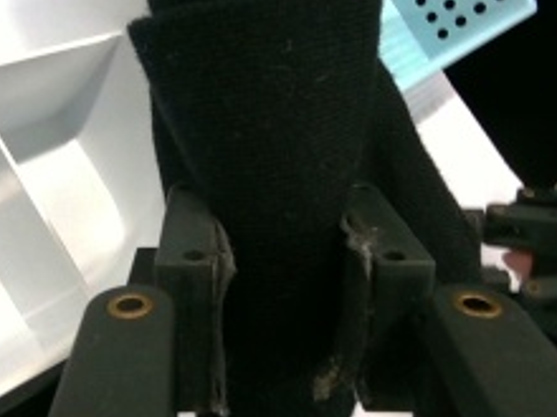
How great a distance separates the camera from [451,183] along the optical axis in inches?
15.09

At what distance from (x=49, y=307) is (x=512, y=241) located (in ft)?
0.68

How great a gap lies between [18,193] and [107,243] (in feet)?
0.24

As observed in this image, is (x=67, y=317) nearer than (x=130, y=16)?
Yes

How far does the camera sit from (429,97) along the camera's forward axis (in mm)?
403

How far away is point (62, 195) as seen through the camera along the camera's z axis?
206 millimetres

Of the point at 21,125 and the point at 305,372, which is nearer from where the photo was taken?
the point at 305,372

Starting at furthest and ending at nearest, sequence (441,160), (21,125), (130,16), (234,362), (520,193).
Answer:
(441,160), (520,193), (21,125), (130,16), (234,362)

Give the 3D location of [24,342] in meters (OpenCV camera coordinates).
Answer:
(-0.086, 0.045, 0.180)

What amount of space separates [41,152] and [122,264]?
0.177 ft

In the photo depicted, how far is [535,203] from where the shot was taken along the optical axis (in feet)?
0.90

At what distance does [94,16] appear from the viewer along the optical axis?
0.610 feet

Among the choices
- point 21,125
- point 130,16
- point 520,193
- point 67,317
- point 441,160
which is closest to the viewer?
point 67,317

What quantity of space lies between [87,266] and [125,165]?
0.04 metres

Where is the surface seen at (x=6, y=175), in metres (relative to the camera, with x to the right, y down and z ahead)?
(-0.074, -0.009, 0.143)

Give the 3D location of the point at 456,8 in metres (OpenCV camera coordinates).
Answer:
(0.123, -0.140, 0.388)

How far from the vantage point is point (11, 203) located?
147mm

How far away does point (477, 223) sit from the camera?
0.932 ft

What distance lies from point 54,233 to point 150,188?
0.224 feet

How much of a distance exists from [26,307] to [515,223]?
0.698 ft

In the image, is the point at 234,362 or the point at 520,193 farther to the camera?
the point at 520,193

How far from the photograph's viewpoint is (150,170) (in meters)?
0.20

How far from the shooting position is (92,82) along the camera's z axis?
0.20 meters
